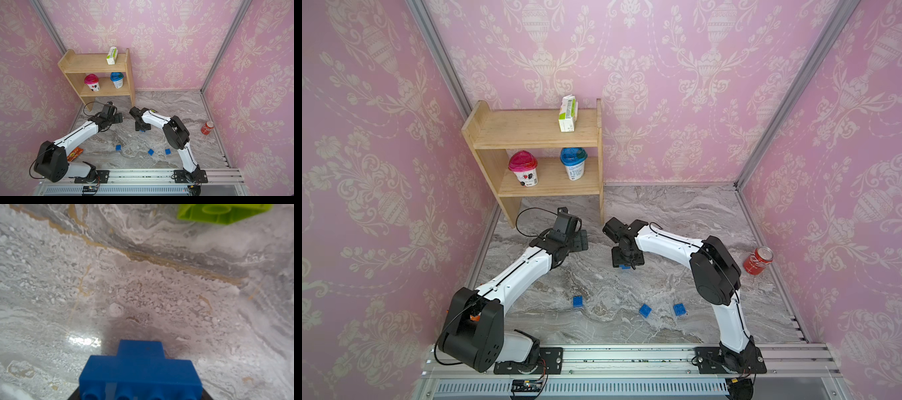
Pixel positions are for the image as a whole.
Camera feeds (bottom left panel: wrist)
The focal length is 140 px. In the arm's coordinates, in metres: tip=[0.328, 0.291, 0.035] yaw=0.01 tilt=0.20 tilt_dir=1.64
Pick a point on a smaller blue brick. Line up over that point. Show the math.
Smaller blue brick: pixel (141, 350)
Going straight down, the gripper lands at: (137, 388)
Offset right in the picture: about 0.002 m
Offset up in the picture: about 0.020 m
Picture right, in the arm's axes = (cos(yaw), sin(yaw)) = (cos(0.01), sin(0.01)) = (1.000, 0.010)
Picture up, in the arm's axes = (-sin(yaw), cos(yaw)) = (-0.010, 1.000)
Move = offset right * picture right + offset up * picture up = 0.002 * (1.000, 0.010) + 0.020 * (-0.010, 1.000) = (0.002, 0.020) m
New position = tip + move = (0.328, 0.291) + (0.002, 0.020) = (0.330, 0.311) m
Length of the move = sqrt(0.002^2 + 0.020^2) = 0.02010 m
Already lined up (within 0.02 m)? 0.02010 >= 0.02, so no
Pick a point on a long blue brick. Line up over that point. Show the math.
Long blue brick: pixel (140, 381)
Going straight down, the gripper lands at: (137, 388)
Offset right in the picture: about 0.001 m
Offset up in the picture: about 0.020 m
Picture right, in the arm's axes = (cos(yaw), sin(yaw)) = (cos(0.01), sin(0.01)) = (1.000, 0.010)
Picture up, in the arm's axes = (-sin(yaw), cos(yaw)) = (-0.010, 1.000)
Move = offset right * picture right + offset up * picture up = 0.001 * (1.000, 0.010) + 0.020 * (-0.010, 1.000) = (0.001, 0.020) m
New position = tip + move = (0.328, 0.291) + (0.001, 0.020) = (0.329, 0.311) m
Length of the move = sqrt(0.001^2 + 0.020^2) = 0.02002 m
Already lined up (within 0.02 m)? 0.02002 >= 0.02, so no
